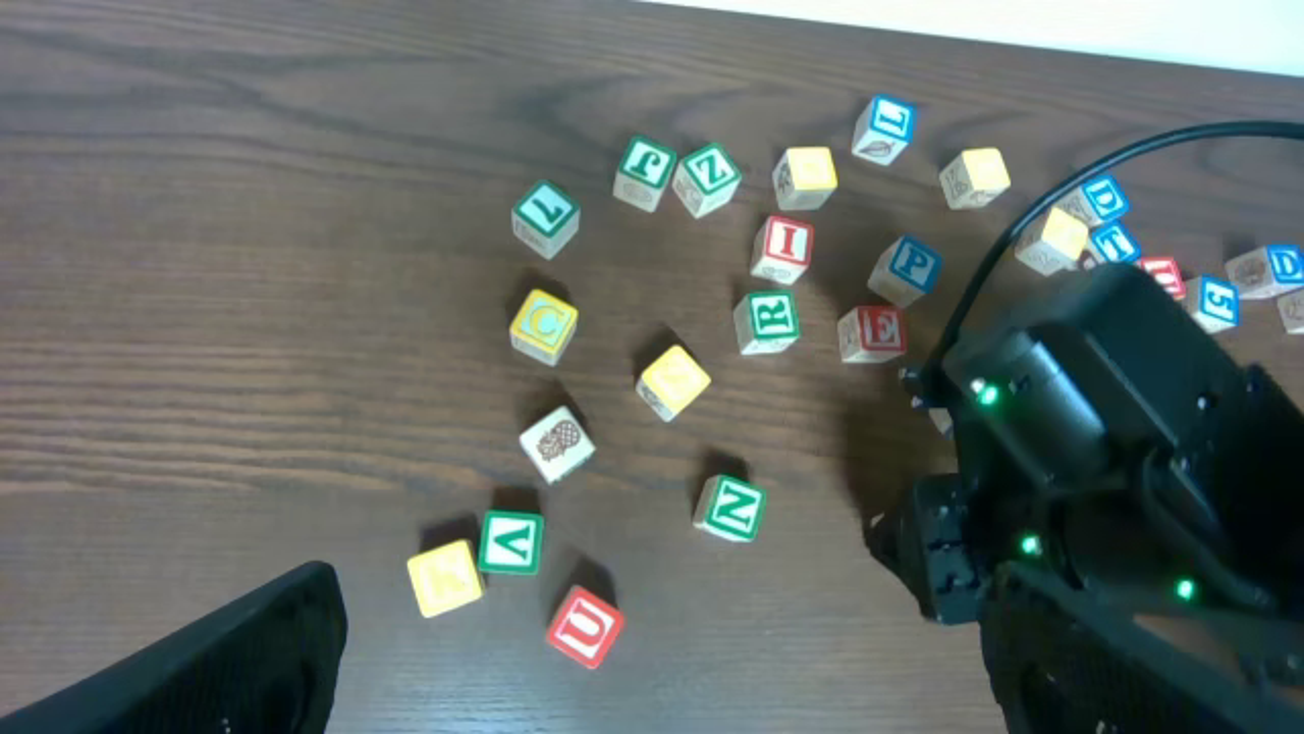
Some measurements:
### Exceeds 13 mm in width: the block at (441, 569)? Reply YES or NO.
YES

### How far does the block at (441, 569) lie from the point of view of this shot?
13.1 in

